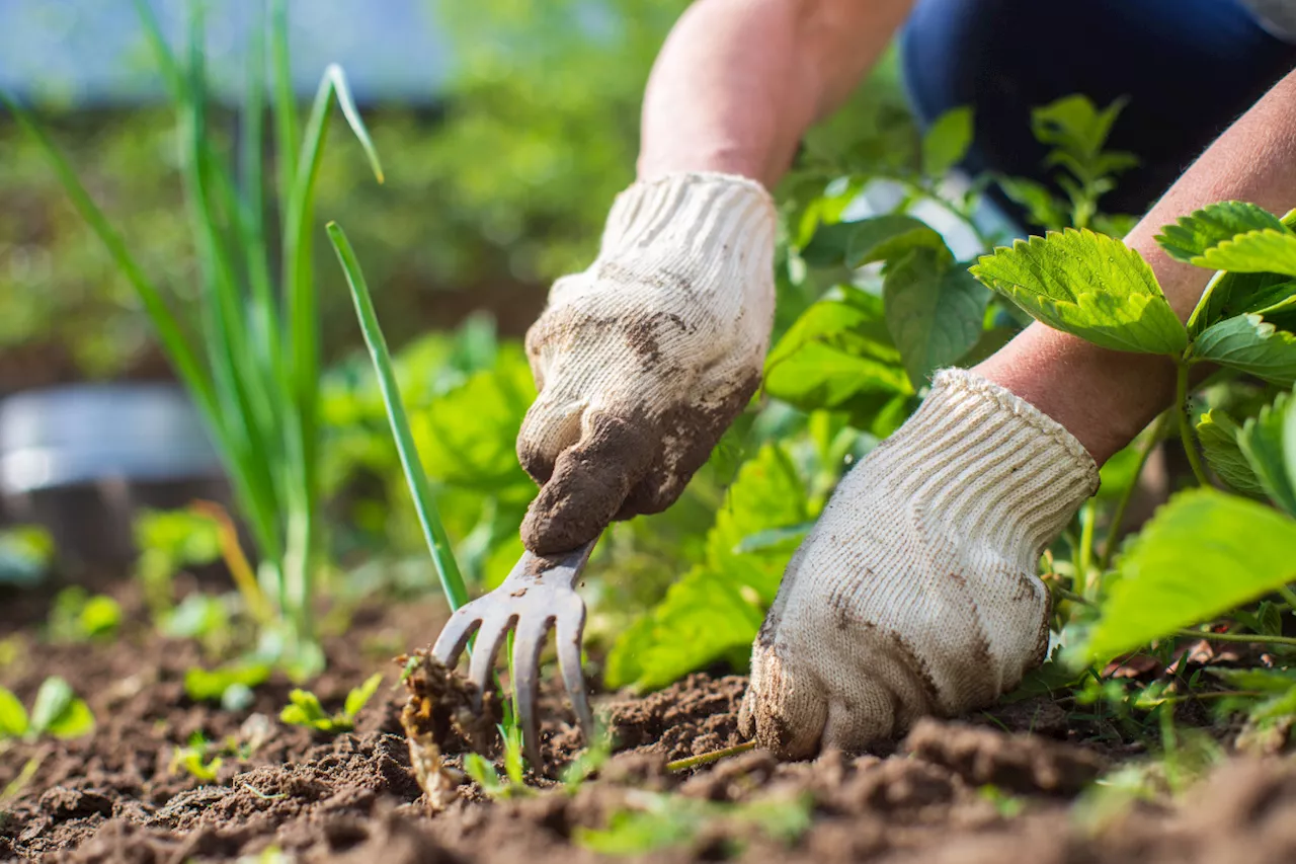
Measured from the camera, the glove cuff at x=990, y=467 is 604 millimeters away.
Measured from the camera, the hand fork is 560 millimeters away.
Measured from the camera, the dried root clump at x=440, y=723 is 560 millimeters away.
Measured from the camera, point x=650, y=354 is 635 millimeters away.
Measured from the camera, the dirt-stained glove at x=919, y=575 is 588 millimeters away.
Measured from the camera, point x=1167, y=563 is 441 millimeters away.
